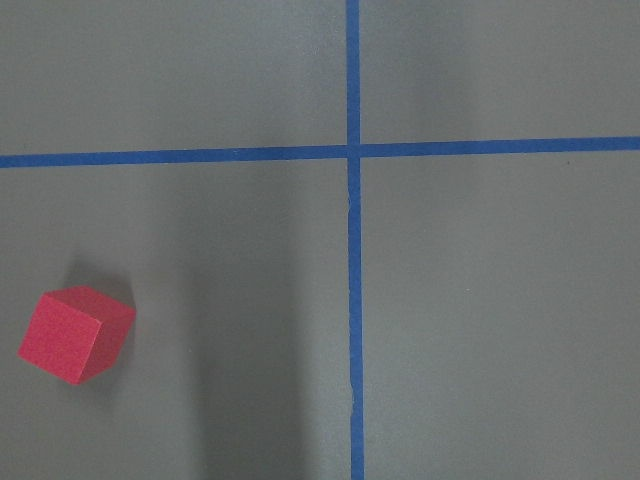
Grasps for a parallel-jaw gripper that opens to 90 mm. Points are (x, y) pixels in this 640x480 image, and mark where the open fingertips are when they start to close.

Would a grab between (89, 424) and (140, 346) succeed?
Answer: No

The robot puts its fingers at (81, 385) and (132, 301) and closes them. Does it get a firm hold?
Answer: Yes

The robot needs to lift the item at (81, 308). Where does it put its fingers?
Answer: [[56, 278], [101, 385]]

